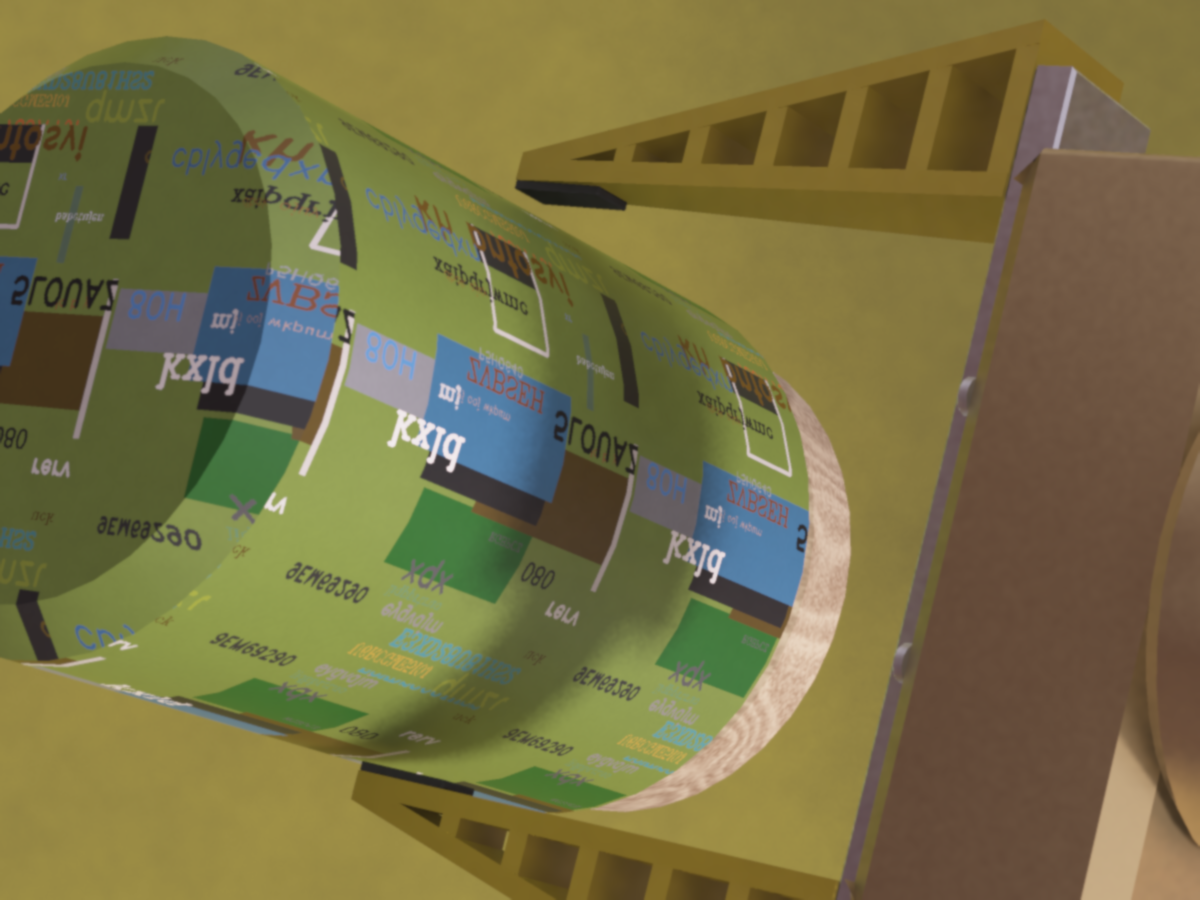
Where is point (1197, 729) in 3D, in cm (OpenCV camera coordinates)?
(6.6, 3.1, 34.0)

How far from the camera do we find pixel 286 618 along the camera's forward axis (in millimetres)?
396

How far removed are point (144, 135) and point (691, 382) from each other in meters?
0.092

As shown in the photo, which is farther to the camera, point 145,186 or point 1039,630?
point 145,186

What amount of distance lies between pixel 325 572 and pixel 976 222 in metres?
0.097

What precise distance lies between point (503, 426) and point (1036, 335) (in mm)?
76

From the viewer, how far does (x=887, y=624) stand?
1647 millimetres

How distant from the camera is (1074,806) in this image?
35.2 cm

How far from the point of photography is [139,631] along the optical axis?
0.387 metres

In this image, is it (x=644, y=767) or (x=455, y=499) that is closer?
(x=455, y=499)

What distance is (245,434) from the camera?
14.91 inches

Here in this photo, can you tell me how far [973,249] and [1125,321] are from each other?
136.2 centimetres

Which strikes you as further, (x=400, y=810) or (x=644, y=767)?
(x=644, y=767)

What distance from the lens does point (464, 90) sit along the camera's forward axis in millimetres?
1738

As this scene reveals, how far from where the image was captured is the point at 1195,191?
36.4 cm

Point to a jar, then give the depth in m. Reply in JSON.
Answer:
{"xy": [385, 452], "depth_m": 0.391}

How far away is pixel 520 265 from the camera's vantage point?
0.422 m

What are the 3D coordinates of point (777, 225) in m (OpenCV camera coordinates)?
(0.099, -0.125, 1.717)
